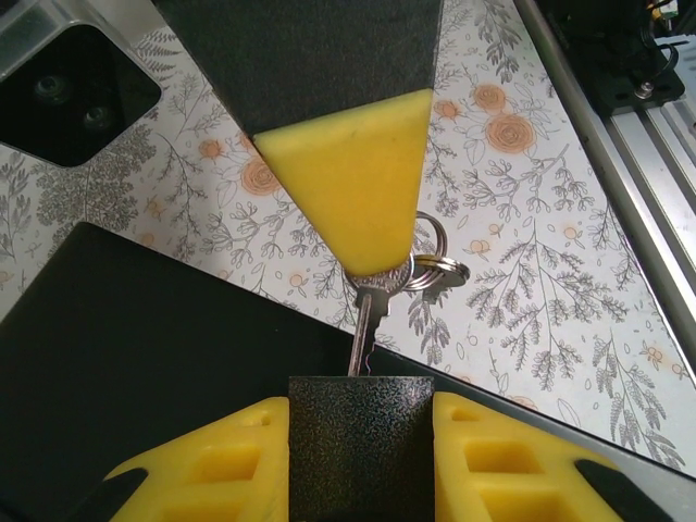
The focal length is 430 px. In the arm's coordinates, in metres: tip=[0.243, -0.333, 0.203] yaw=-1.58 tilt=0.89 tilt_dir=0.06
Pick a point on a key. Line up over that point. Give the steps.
Key: at (368, 319)
Going straight down, the gripper lands at: (359, 416)
Error right in the picture ≈ 0.003 m
Error up in the picture ≈ 0.021 m
Picture right, in the arm's axes = (cos(yaw), sin(yaw)) = (cos(-1.58), sin(-1.58)) = (-0.009, -1.000)
Picture up, in the arm's axes = (-sin(yaw), cos(yaw)) = (1.000, -0.009)
Move = error right · picture right + error up · picture up = 0.003 · (-0.009, -1.000) + 0.021 · (1.000, -0.009) = (0.021, -0.003) m
Goal = tip + move = (0.243, -0.333) + (0.021, -0.003) = (0.264, -0.336) m
Distance to move = √(0.021² + (-0.003)²) = 0.021 m
Lined up before the move (within 0.02 m)? 0.021 ≥ 0.02, so no
